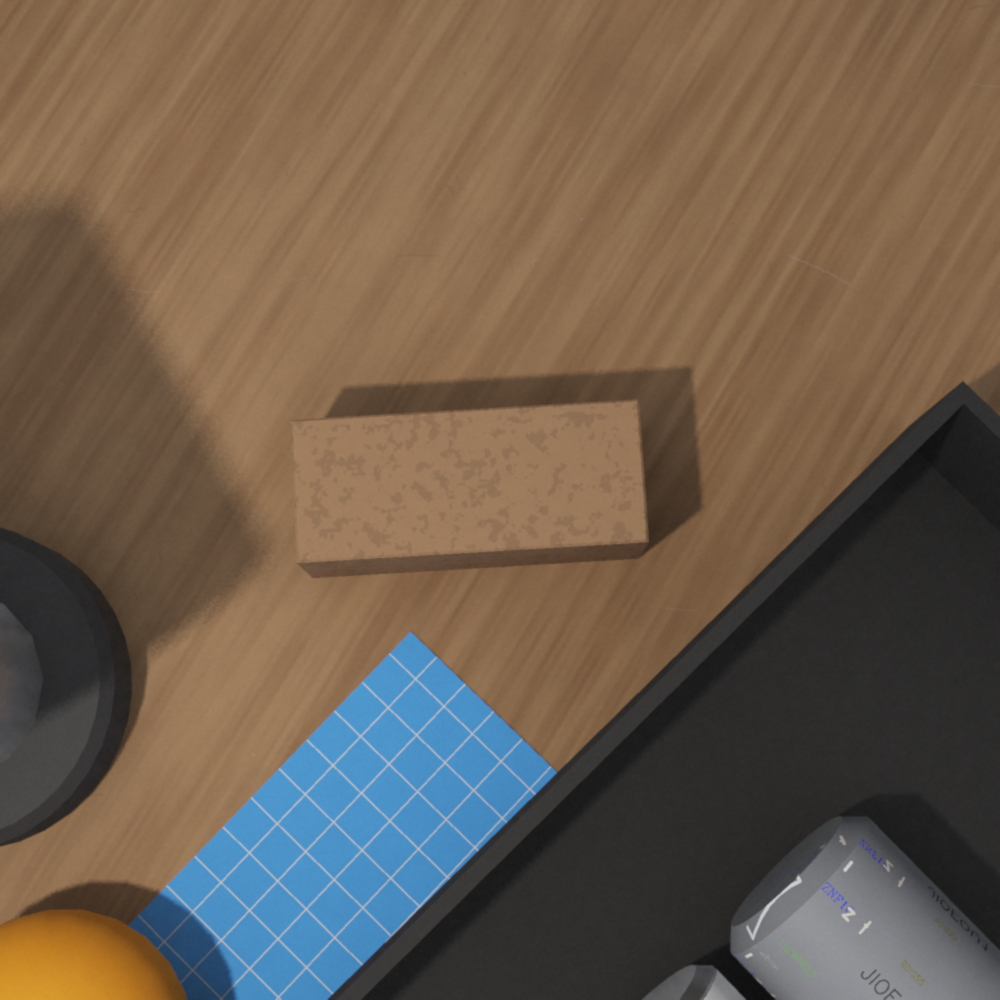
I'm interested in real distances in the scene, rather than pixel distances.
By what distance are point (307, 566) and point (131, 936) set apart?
127mm

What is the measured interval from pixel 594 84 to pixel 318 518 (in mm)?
194

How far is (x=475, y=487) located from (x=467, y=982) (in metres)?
0.165

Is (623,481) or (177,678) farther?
(177,678)

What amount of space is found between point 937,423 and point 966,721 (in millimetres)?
117

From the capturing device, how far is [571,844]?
0.596 metres

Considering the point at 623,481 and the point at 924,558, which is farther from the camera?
the point at 924,558

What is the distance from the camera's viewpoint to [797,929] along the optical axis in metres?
0.535

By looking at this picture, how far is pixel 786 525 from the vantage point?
615mm

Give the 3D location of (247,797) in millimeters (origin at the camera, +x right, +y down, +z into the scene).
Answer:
(-85, 100, 602)

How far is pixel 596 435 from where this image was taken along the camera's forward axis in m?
0.570

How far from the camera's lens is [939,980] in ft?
1.742

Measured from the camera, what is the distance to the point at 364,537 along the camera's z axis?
22.26 inches

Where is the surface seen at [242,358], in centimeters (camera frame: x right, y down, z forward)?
(-9.0, -5.0, 62.4)

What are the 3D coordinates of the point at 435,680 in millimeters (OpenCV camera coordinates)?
(-22, 61, 607)

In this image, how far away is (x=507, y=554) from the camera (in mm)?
576

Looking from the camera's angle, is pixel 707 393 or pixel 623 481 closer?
pixel 623 481

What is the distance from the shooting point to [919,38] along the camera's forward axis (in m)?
0.640

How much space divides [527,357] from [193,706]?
0.546 feet

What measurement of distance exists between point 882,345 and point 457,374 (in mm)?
149

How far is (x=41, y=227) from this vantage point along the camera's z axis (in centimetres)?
63.1
